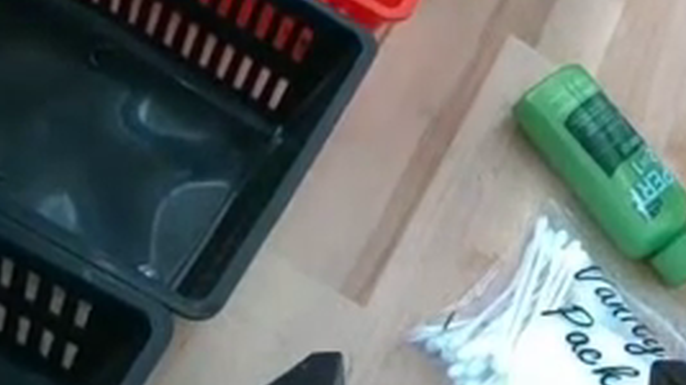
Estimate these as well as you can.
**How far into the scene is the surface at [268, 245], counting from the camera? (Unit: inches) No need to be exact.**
approx. 11 inches

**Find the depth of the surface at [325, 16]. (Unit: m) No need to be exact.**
approx. 0.27 meters

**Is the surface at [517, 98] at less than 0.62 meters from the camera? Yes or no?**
yes

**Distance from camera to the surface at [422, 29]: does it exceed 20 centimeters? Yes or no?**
yes

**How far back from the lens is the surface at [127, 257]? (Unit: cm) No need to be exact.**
approx. 26 centimeters

